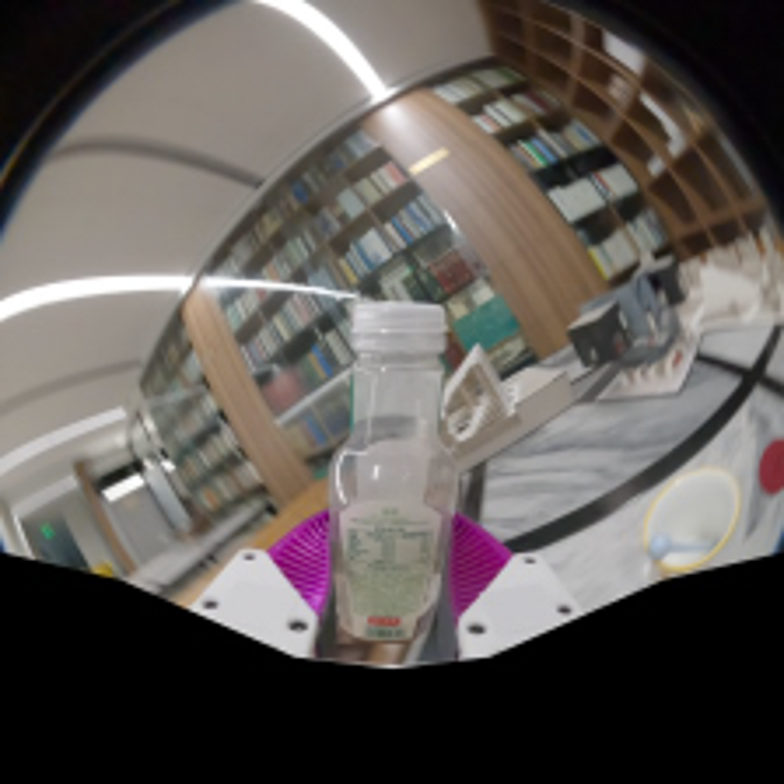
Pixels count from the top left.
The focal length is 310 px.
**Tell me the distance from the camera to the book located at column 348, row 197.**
216.0 centimetres.

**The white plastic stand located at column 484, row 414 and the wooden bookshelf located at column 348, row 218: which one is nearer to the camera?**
The white plastic stand.

